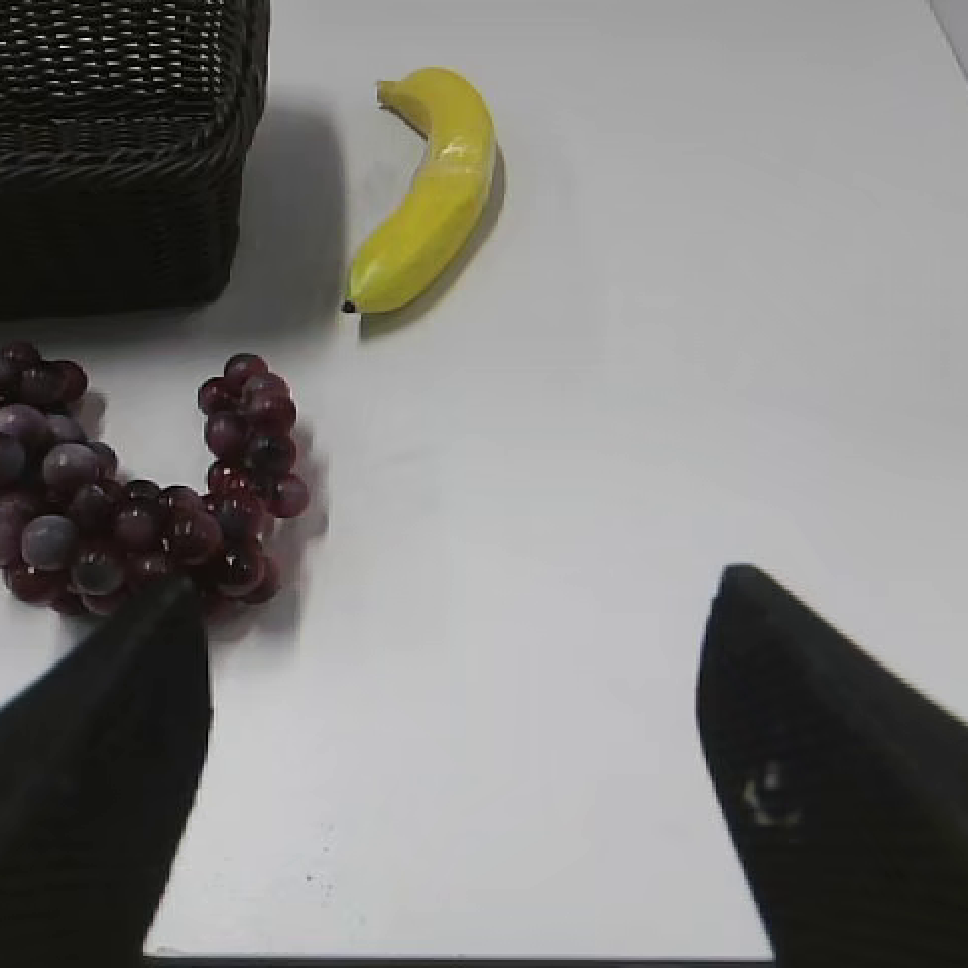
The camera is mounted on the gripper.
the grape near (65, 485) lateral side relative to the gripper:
left
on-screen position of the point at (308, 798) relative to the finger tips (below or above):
below
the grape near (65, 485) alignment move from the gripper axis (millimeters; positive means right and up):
(-133, -81)
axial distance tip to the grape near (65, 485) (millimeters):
212
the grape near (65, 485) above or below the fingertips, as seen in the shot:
above
